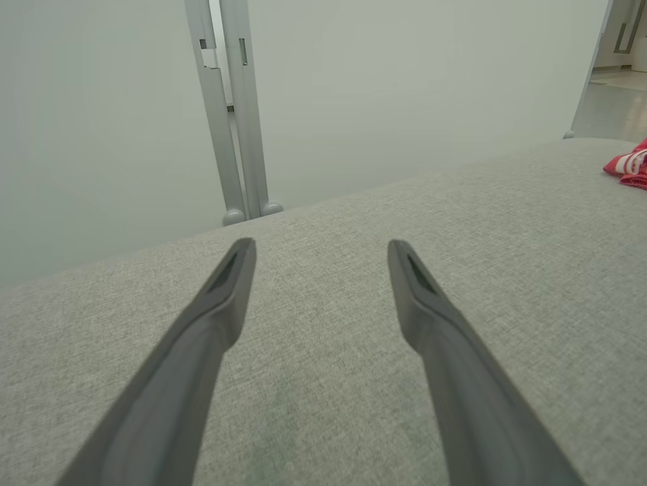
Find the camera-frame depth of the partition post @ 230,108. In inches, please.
19.5 inches
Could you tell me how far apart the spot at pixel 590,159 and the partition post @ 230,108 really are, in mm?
483 millimetres
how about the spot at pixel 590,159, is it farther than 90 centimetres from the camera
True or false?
false
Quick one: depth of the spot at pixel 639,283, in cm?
18.4 centimetres
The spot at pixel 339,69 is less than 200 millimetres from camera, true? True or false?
false
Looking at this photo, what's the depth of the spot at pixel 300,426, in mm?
121 millimetres
